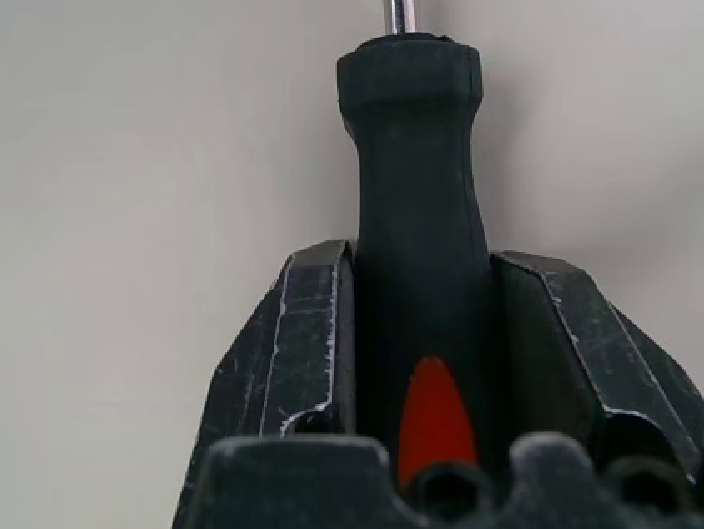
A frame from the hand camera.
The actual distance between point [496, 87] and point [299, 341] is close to 6 cm.
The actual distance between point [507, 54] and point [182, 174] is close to 6 cm.
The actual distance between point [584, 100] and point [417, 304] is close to 4 cm.
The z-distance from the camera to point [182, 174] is 11 cm.
